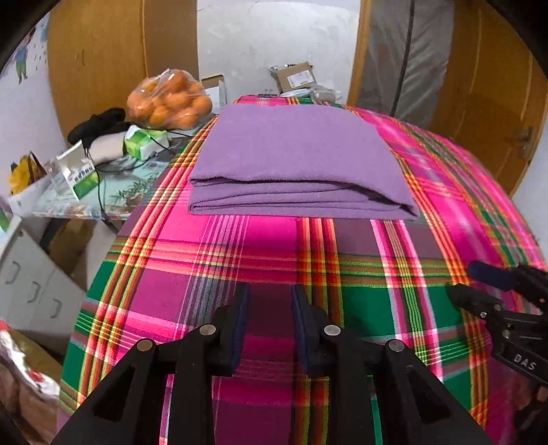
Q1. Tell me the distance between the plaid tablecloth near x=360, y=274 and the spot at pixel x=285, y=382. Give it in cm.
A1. 8.9

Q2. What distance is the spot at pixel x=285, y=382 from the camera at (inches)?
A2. 3.8

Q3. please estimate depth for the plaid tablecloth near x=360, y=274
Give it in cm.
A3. 14.1

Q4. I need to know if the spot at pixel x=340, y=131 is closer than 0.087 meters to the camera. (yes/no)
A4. no

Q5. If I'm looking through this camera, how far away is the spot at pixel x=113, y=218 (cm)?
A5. 35.0

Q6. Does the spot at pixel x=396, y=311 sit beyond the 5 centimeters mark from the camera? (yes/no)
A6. yes

